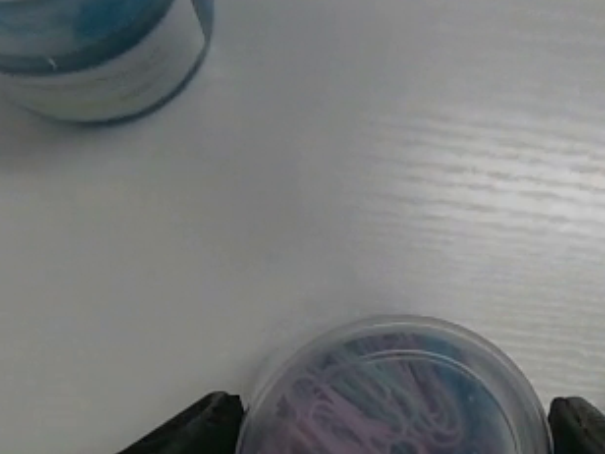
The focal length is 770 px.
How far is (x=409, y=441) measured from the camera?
0.147 meters

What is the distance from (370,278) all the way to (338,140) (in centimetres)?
3.9

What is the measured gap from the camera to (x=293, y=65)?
8.72 inches

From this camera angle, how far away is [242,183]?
0.711 feet

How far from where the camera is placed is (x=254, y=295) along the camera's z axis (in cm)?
21.2

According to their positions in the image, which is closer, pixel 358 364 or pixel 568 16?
pixel 358 364

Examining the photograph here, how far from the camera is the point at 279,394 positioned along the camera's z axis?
151 mm

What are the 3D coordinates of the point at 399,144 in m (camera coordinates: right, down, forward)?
(0.027, -0.023, 0.217)

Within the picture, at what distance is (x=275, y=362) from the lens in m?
0.209

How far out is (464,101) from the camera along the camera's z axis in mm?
219

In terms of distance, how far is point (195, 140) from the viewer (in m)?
0.219

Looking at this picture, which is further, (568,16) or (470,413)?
(568,16)

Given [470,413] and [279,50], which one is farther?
[279,50]

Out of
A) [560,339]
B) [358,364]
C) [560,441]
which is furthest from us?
[560,339]

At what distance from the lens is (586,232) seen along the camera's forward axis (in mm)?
212

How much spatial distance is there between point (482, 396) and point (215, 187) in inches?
3.94

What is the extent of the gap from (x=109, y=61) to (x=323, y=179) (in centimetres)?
6.3

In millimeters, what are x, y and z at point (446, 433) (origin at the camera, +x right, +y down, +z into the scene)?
(28, 41, 147)

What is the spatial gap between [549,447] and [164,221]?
0.118m

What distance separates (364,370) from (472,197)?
83 mm

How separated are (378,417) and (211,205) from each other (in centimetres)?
8.9

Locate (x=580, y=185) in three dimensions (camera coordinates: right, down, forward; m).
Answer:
(0.079, -0.012, 0.214)

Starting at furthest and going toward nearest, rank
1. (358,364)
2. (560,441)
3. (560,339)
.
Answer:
(560,339) > (358,364) > (560,441)
